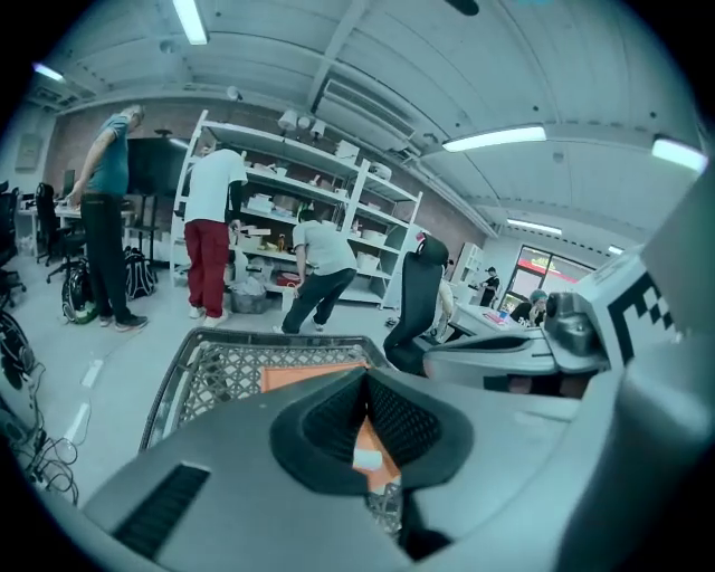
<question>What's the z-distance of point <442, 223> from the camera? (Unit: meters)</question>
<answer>Approx. 3.33 m</answer>
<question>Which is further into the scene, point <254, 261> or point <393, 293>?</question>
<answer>Point <393, 293></answer>
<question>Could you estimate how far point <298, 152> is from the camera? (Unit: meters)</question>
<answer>Approx. 1.59 m</answer>
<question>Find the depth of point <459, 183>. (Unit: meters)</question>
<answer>Approx. 2.81 m</answer>
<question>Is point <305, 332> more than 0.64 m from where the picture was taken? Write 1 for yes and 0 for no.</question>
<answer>1</answer>
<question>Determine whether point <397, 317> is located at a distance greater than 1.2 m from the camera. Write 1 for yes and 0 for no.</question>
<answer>1</answer>
